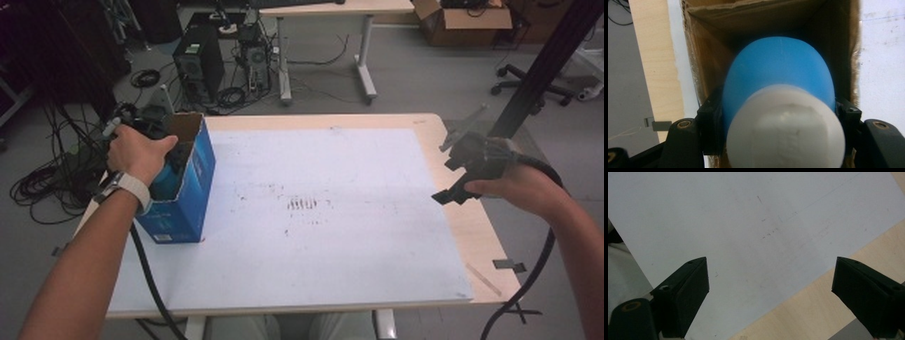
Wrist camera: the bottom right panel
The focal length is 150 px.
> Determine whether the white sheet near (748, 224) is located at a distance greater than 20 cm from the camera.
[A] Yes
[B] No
A
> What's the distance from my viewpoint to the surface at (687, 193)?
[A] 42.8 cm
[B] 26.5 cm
B
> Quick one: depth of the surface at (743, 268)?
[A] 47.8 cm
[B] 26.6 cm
B
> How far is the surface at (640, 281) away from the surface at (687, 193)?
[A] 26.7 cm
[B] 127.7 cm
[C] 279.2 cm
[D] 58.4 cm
A
